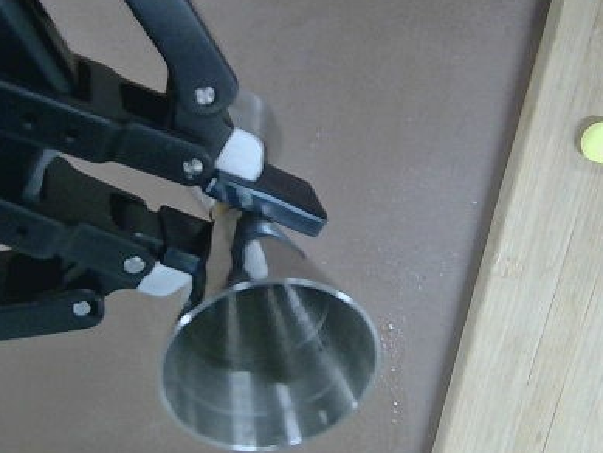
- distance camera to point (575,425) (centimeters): 44.6
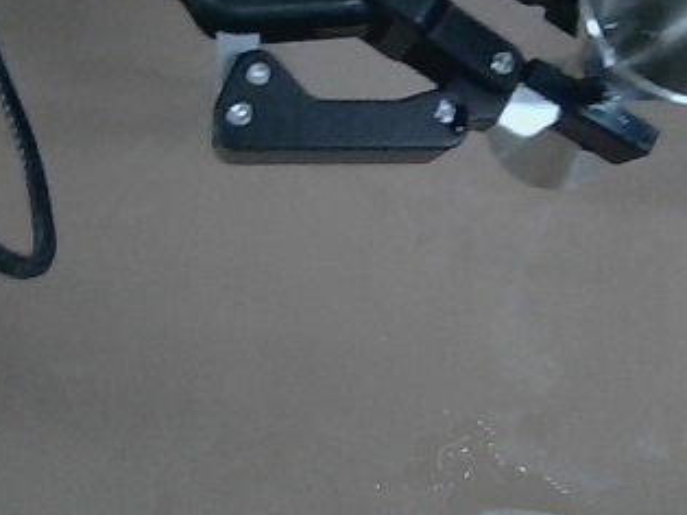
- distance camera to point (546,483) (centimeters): 43.8
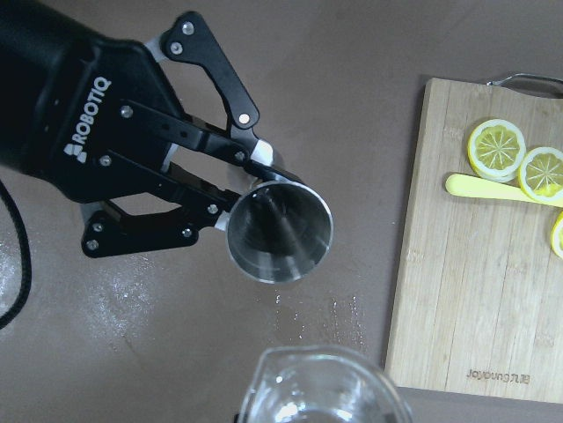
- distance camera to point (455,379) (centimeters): 43.8
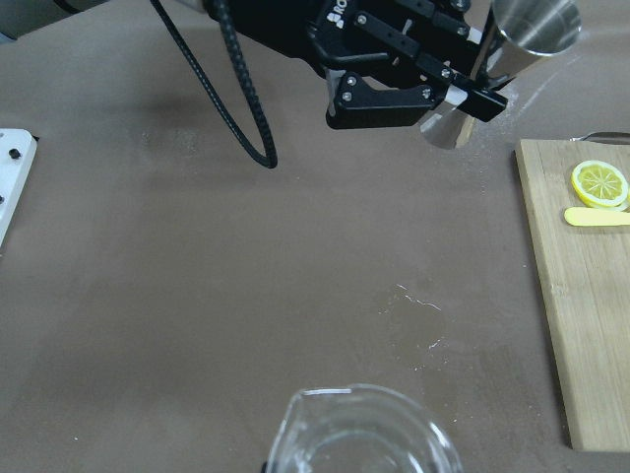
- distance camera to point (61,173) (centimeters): 52.9
